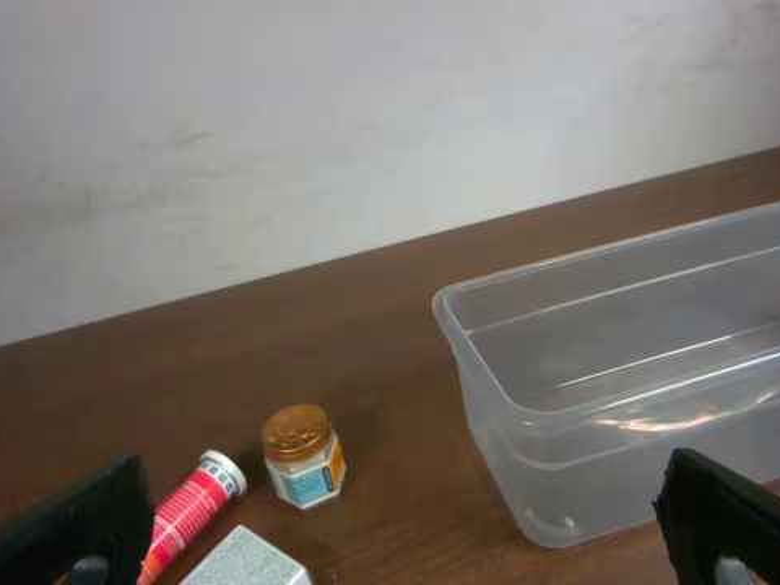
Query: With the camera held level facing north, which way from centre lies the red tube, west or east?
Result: west
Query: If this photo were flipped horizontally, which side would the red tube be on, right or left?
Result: right
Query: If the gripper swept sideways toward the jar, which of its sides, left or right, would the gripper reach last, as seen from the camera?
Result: left
